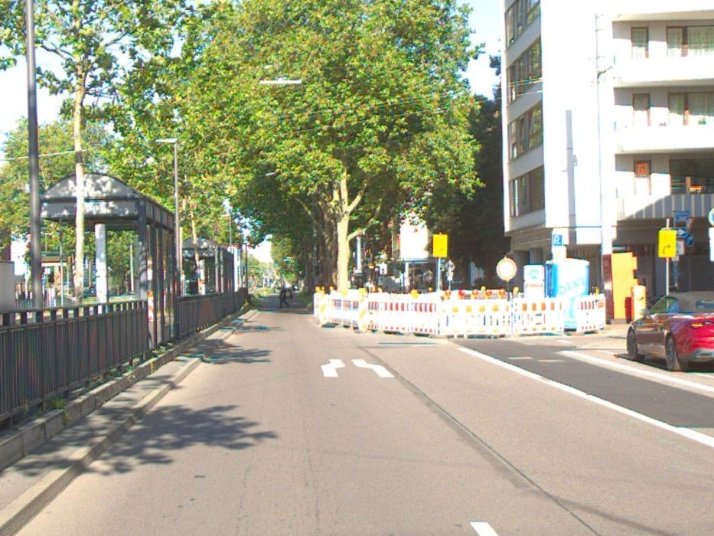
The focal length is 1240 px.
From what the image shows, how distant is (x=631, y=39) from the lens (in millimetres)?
54625

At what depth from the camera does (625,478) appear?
33.1 feet

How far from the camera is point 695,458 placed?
11301mm

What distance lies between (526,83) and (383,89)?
6.83 meters

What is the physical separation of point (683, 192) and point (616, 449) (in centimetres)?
4240

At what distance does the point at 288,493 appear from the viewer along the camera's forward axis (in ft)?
29.6

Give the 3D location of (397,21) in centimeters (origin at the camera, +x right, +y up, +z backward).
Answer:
(218, 1255, -6647)

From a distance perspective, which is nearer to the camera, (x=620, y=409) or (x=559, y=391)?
(x=620, y=409)

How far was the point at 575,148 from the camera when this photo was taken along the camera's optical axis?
2136 inches

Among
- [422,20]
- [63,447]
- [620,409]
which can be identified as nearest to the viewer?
[63,447]

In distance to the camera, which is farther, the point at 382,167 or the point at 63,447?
the point at 382,167

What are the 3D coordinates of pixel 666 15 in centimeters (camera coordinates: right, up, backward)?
(1328, 1033, -5376)

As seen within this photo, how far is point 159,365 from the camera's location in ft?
69.5

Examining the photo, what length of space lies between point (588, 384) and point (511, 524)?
11520mm

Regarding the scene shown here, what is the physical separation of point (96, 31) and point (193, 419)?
4541 millimetres

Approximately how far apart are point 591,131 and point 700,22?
6566mm

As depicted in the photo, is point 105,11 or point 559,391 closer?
point 105,11

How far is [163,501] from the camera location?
8.84 meters

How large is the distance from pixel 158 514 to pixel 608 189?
157ft

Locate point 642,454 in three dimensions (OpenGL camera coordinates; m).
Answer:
(2.62, -1.63, -11.44)

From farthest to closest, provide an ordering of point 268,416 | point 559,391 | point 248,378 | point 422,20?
point 422,20
point 248,378
point 559,391
point 268,416

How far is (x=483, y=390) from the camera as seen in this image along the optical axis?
18.3m

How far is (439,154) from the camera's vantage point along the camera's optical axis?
6274 cm
